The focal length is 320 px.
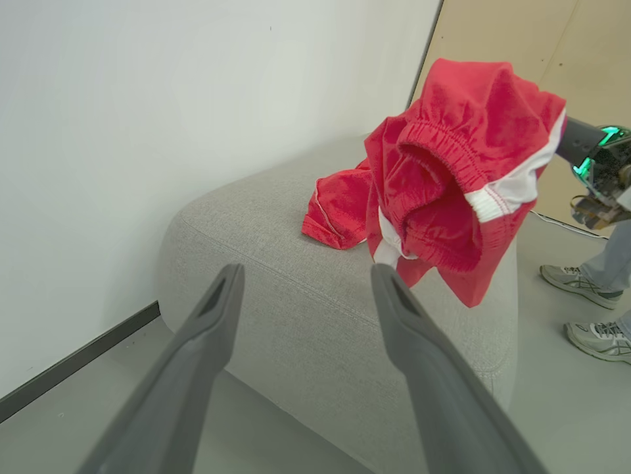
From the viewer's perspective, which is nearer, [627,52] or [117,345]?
[117,345]

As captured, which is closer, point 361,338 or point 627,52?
point 361,338

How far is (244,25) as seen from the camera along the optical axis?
57.2 cm

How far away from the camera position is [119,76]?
429mm

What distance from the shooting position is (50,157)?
403mm

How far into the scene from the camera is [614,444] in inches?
26.46

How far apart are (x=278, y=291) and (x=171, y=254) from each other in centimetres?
19.7

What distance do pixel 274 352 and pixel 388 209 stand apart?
0.295 metres

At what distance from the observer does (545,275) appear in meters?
1.172

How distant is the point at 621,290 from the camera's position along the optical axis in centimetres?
105.2

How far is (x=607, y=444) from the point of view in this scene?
2.194 feet

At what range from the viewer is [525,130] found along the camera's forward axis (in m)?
0.182

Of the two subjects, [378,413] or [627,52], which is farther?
[627,52]

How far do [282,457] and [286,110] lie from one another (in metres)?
0.732

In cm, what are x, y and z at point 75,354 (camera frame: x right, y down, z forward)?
(-43.1, 21.2, 57.3)

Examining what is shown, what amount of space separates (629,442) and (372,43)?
1.268m

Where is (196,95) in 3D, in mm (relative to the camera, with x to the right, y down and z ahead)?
(-207, -246, 555)
